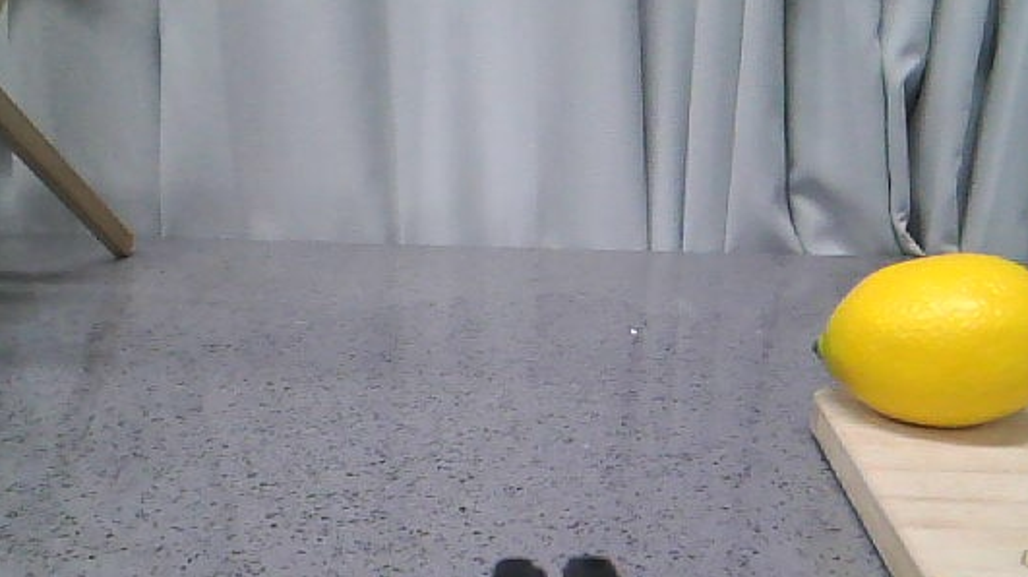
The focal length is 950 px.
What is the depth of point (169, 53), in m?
0.69
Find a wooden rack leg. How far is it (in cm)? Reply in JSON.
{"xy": [12, 115], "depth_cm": 54.3}
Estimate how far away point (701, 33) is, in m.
0.67
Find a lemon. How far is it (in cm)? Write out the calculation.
Pixel: (951, 337)
Endpoints: (893, 265), (1002, 417)
Span in pixels = √((1002 - 893)² + (417 - 265)²) = 187 px
True span ≈ 6.9 cm
Depth = focal length × true span / span in pixels = 950 × 6.9 / 187 = 35.1 cm
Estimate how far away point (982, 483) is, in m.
0.33
